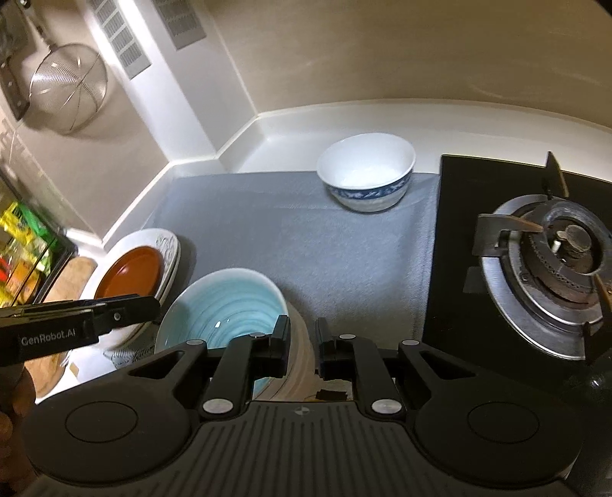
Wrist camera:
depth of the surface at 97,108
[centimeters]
approx. 36.2 centimeters
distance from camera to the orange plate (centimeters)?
approx. 40.4 centimeters
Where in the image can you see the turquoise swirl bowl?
226,310
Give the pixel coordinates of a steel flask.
not in frame
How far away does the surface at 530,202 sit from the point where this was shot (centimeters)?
approx. 25.8 centimeters
